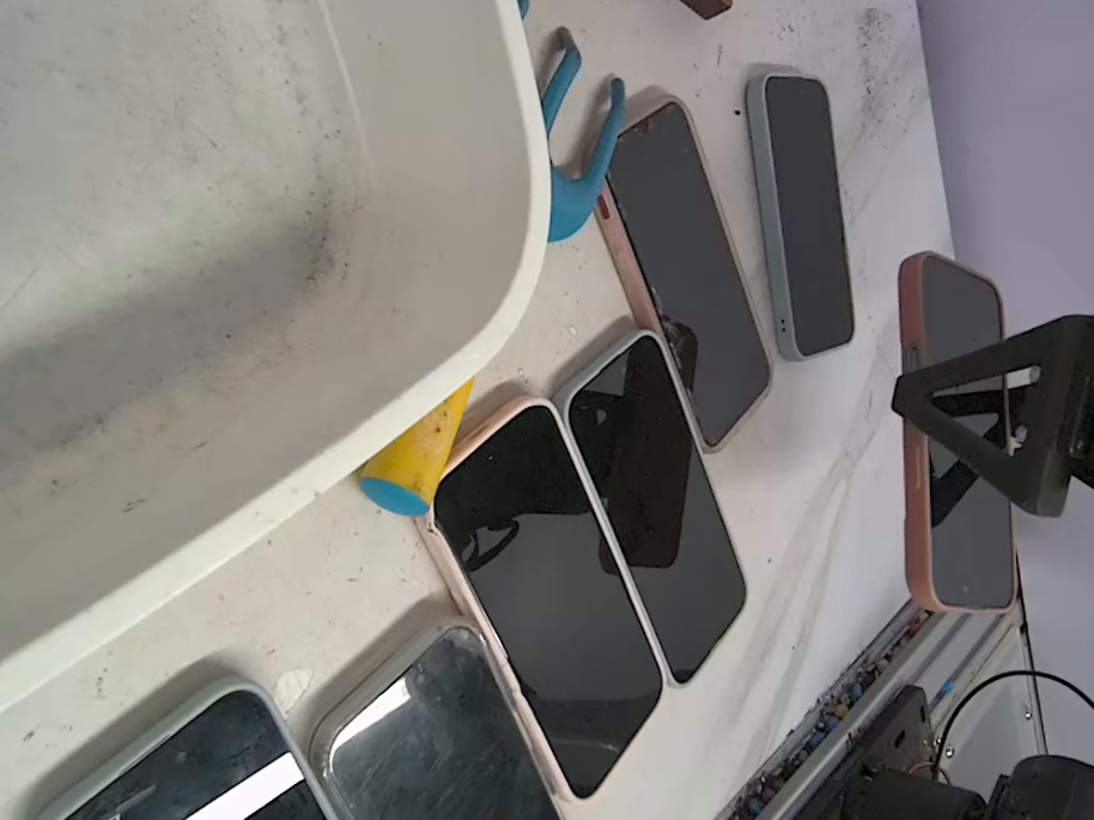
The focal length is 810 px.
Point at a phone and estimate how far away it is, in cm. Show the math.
Position in the image: (620, 404)
Edges: (604, 358), (719, 639)
Size in the image = √((719 − 604)² + (639 − 358)²) = 304 px
True size ≈ 14.8 cm
Distance from the camera = focal length × true size ÷ size in the image = 810 × 14.8 ÷ 304 = 39.4 cm
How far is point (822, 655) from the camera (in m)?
0.484
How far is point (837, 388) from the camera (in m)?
0.508
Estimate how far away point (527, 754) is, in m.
0.320
